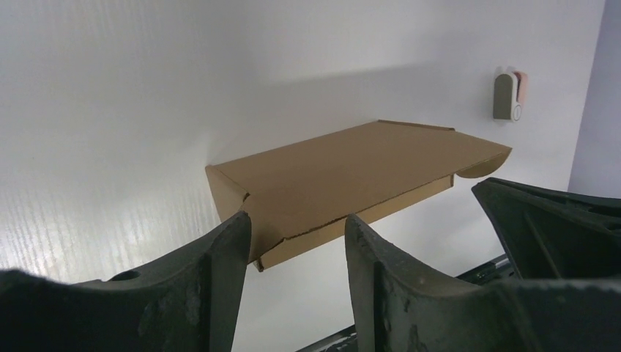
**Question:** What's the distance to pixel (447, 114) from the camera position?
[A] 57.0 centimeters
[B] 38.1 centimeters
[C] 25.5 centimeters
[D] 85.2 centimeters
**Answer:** B

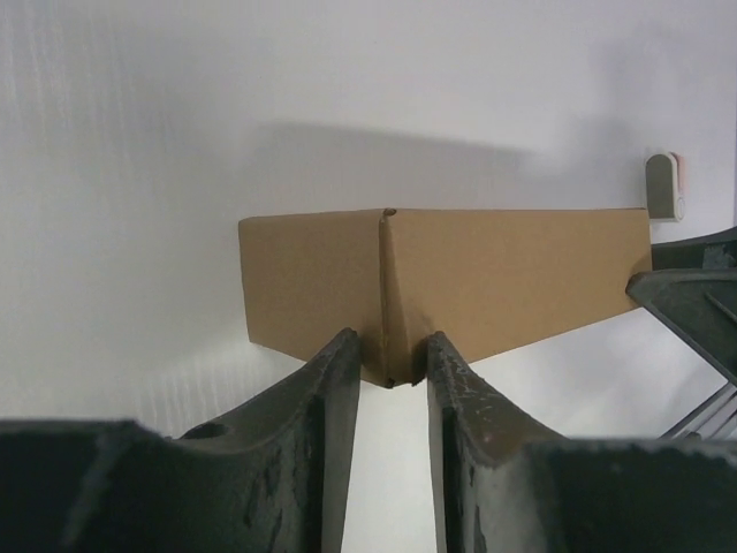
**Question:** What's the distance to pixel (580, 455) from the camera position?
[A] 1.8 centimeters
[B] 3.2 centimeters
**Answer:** B

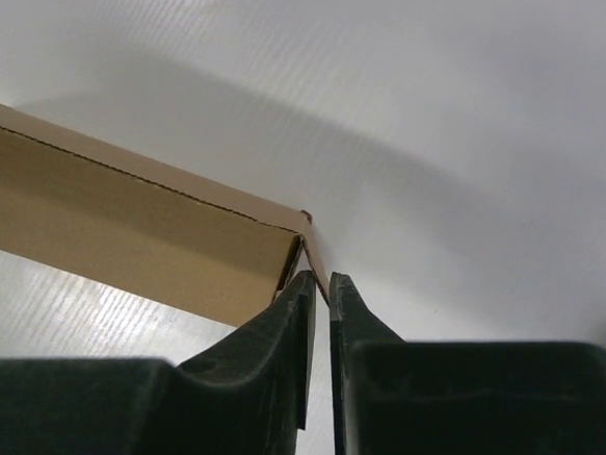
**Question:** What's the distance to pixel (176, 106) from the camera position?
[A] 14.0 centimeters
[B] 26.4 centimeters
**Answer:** B

